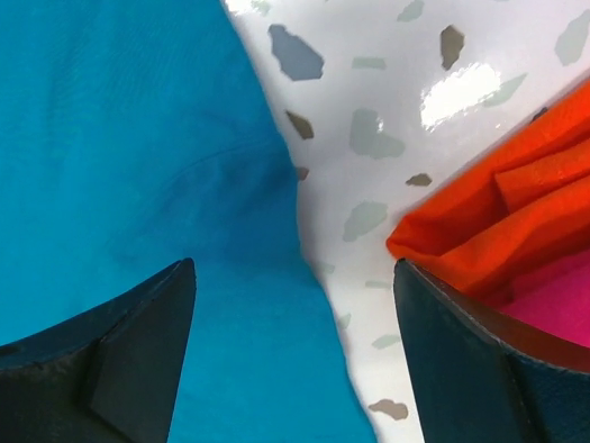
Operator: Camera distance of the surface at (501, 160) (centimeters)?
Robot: It's about 14.7 centimeters away.
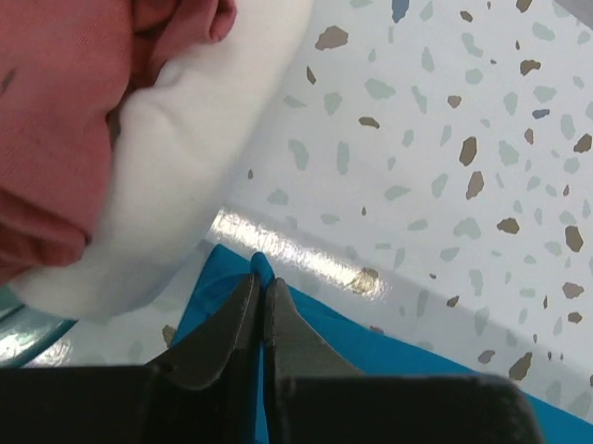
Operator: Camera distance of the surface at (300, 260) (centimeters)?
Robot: It's about 23.9 centimeters away.
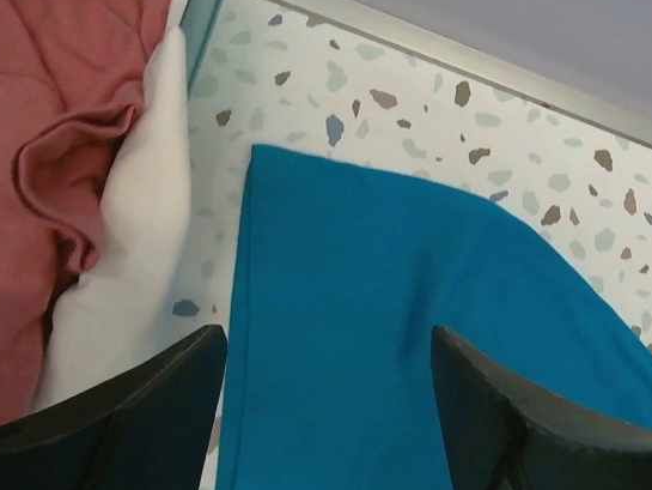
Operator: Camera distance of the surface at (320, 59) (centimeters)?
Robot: It's about 32.7 centimeters away.
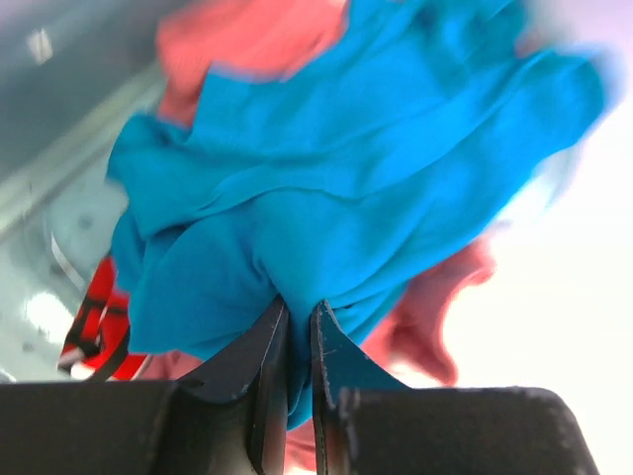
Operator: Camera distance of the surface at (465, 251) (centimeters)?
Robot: It's about 22.0 centimeters away.
